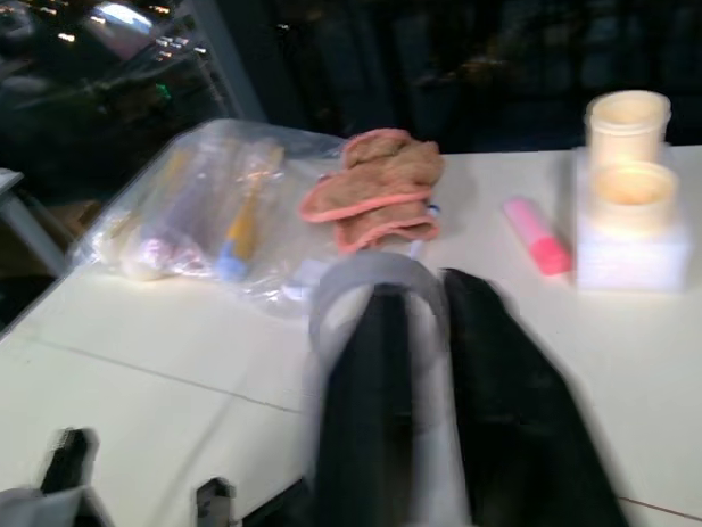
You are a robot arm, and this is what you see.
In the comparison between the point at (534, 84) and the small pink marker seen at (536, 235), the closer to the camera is the small pink marker seen at (536, 235).
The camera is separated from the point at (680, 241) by 32 centimeters.
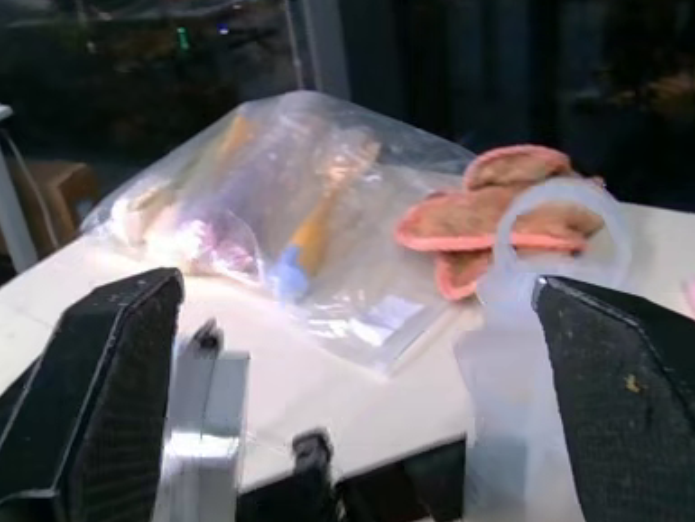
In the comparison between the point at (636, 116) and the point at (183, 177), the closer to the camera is the point at (183, 177).
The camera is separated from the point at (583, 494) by 9 centimeters.
